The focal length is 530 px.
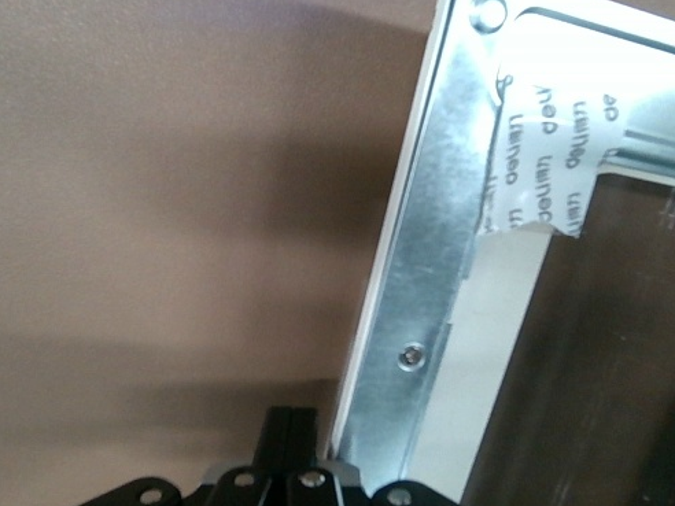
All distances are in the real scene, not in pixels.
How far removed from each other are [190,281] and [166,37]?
2.79 inches

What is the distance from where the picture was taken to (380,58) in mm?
155

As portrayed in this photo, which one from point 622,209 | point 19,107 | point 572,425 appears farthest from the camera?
point 572,425

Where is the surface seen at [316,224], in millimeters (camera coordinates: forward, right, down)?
(166, -7, -9)

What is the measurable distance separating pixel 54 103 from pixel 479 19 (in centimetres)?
11.2

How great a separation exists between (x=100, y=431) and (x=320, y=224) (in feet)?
0.32

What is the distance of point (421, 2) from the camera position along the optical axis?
15.2cm

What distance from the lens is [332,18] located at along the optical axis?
14.9 cm

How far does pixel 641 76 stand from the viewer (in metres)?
0.11

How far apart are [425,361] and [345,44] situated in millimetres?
92

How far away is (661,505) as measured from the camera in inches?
8.01

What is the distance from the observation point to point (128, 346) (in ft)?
0.54

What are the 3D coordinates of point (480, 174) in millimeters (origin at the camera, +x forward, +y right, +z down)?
(111, 30, -16)

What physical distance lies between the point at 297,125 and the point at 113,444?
12.0 cm

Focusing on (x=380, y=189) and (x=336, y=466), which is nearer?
(x=336, y=466)

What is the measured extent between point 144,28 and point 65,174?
4.7cm

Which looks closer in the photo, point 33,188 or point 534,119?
point 534,119

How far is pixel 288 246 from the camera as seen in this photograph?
6.54 inches

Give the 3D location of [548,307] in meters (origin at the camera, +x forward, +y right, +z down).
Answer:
(0.182, 0.072, 0.019)

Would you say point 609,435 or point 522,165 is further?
point 609,435

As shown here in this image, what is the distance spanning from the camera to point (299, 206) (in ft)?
0.54

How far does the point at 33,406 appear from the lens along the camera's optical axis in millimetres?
165

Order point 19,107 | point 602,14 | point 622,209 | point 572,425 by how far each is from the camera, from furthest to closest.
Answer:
point 572,425 > point 622,209 > point 19,107 > point 602,14
